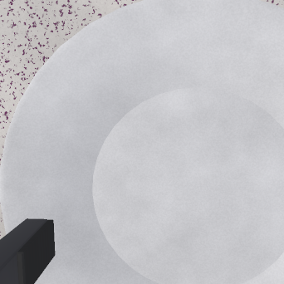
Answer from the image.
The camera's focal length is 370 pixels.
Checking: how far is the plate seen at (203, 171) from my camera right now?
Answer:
Its depth is about 190 millimeters.
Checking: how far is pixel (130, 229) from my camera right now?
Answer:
Its depth is about 202 millimeters.
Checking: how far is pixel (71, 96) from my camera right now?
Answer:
Its depth is about 183 millimeters.
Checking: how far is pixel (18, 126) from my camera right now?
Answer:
Its depth is about 184 millimeters.
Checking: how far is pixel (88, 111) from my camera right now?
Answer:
Its depth is about 187 millimeters.
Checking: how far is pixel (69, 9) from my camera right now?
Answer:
Its depth is about 190 millimeters.
